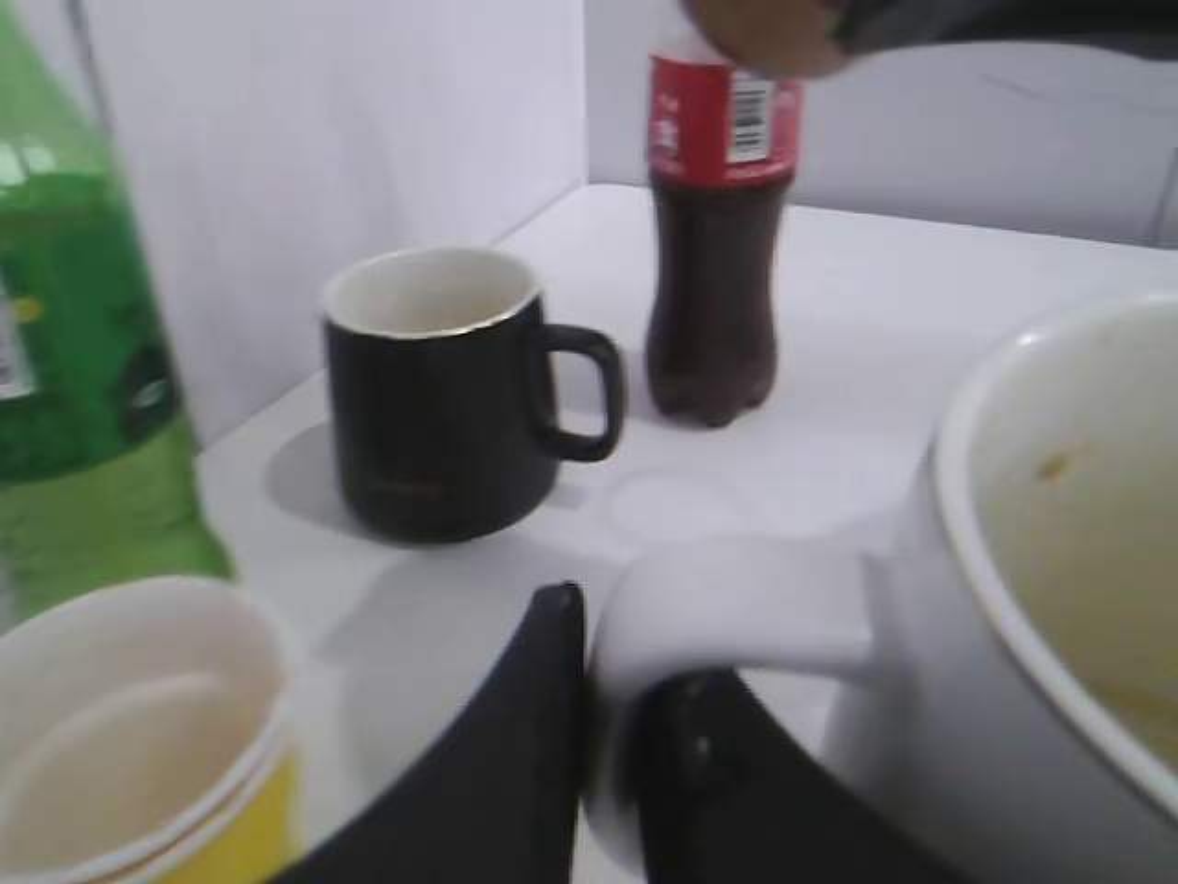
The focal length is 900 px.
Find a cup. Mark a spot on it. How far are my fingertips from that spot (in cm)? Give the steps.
Where the fingertips would meet: pixel (606, 649), depth ≈ 12.0 cm
Cup: pixel (451, 442), depth ≈ 32.3 cm
Ahead = object depth - fingertip depth = 32.3 - 12.0 = 20.3 cm
Right of the fingertips ≈ -5.2 cm
Down from the fingertips ≈ -2.0 cm
Straight-line distance = √(ahead² + right² + down²) = √(20.3² + (-5.2)² + (-2.0)²) = 21.1 cm
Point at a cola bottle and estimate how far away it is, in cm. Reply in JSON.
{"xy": [726, 127], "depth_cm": 33.8}
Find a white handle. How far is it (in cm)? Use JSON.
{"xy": [742, 603], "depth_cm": 8.8}
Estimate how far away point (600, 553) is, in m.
0.339
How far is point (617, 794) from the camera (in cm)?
9.8
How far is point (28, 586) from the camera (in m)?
0.246
